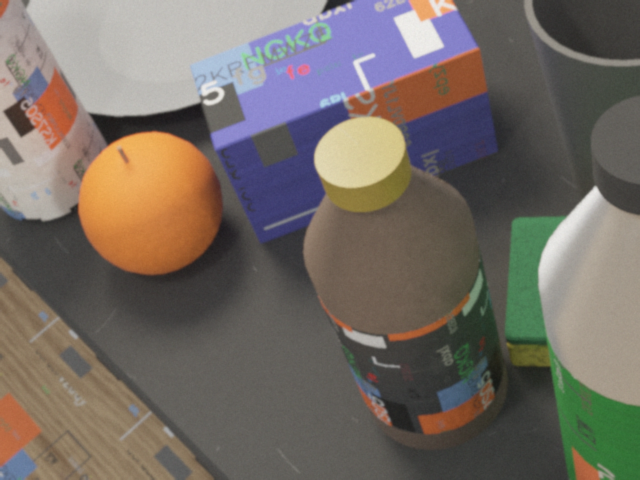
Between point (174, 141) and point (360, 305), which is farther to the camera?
point (174, 141)

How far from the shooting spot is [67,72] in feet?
2.123

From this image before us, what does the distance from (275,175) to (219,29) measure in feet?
0.550

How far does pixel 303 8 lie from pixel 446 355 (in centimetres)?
28.5

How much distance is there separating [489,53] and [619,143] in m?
0.323

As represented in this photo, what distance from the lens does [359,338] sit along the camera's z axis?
0.402m

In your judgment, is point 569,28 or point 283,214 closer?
point 569,28

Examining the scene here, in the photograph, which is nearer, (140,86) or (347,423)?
(347,423)

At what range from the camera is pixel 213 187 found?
532 mm

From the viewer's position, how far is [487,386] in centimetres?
44.5

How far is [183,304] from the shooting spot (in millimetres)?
544

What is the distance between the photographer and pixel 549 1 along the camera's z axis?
1.536 feet

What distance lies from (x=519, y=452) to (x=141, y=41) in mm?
349

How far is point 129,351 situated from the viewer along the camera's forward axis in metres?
0.535

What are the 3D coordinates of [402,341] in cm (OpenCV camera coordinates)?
(3.0, 3.6, 39.6)

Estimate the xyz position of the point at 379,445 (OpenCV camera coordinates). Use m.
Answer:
(0.025, 0.088, 0.473)

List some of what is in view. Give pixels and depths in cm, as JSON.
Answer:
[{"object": "box", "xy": [338, 83], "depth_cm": 50.3}]

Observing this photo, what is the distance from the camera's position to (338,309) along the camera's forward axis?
39.2cm
